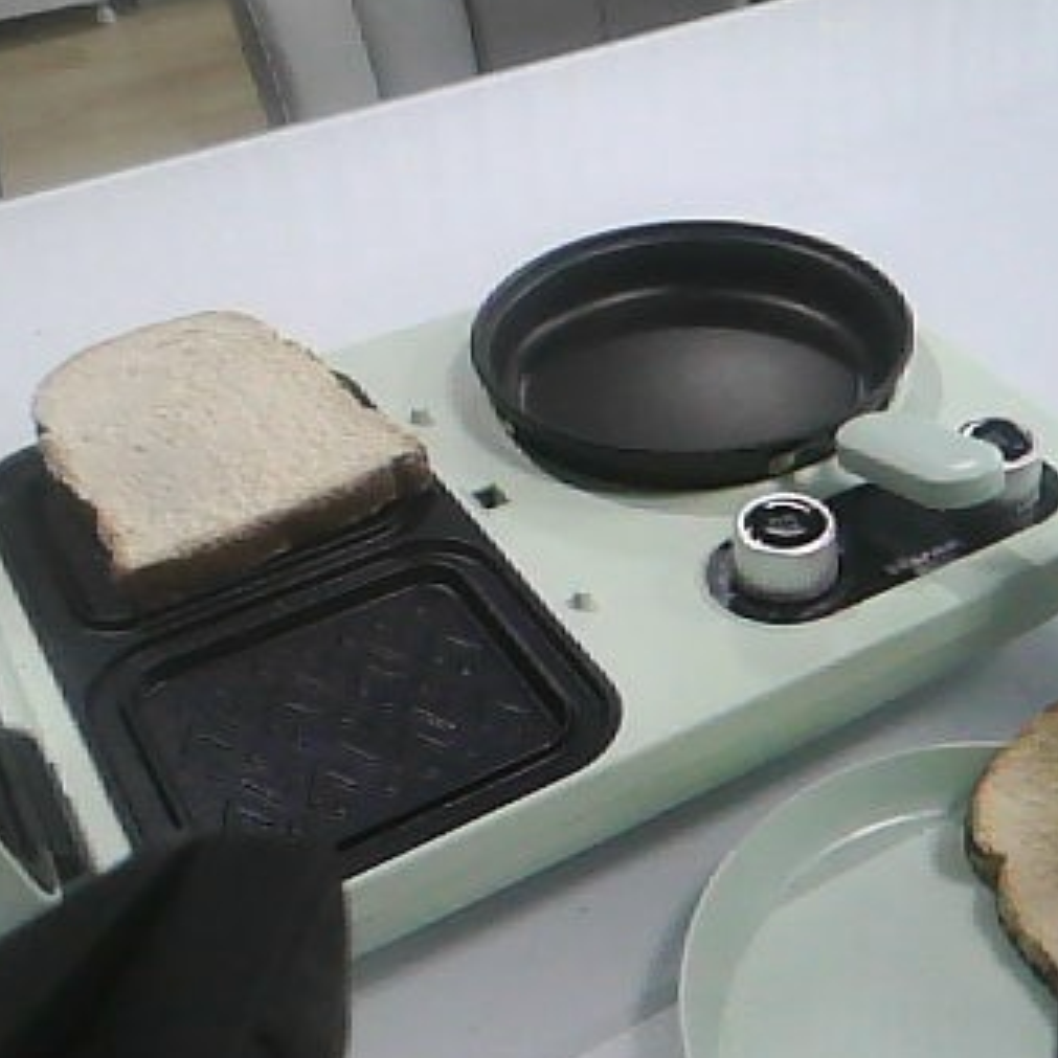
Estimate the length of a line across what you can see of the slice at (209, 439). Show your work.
Actual size ≈ 9.9 cm
Opposite edges: (80, 499), (340, 380)
Apparent size = √((340 − 80)² + (499 − 380)²) = 286 px
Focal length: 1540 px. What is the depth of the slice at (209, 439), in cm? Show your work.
Depth = focal length × actual size / apparent size = 1540 × 9.9 / 286 = 53.3 cm
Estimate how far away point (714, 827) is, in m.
0.491
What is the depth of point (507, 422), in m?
0.558
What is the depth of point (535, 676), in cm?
46.5
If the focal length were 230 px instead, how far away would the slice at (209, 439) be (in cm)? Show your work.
Depth = focal length × actual size / apparent size = 230 × 9.9 / 286 = 8.0 cm
